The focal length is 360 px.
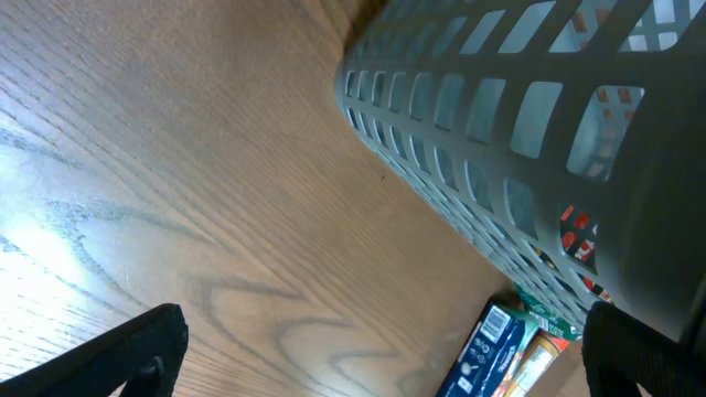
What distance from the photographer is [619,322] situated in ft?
0.250

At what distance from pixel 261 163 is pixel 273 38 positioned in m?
0.097

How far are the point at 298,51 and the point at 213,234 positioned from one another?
0.163 meters

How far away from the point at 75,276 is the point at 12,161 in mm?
88

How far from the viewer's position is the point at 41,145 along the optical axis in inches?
8.71

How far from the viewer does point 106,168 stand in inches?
9.55

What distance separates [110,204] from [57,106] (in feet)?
0.230

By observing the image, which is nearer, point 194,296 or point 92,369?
point 92,369

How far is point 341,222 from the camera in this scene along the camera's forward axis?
1.174 ft

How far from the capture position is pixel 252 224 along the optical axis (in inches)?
12.22

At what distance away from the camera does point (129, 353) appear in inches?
2.93

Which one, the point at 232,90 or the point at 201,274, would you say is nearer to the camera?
the point at 232,90

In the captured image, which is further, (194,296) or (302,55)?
(194,296)

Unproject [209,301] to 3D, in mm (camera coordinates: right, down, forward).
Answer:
(-130, 91, 316)

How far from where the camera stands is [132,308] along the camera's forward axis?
11.21 inches

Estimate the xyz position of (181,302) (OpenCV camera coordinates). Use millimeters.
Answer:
(-148, 88, 303)

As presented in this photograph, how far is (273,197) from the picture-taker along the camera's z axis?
31.2 cm

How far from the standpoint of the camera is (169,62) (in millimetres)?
239

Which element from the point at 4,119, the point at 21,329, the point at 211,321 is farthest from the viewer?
the point at 211,321

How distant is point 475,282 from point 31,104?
20.08 inches

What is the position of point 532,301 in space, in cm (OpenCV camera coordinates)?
(27.5, 16.0, 55.4)

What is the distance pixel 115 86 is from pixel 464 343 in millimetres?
553

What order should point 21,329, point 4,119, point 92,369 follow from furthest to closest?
point 21,329 > point 4,119 > point 92,369
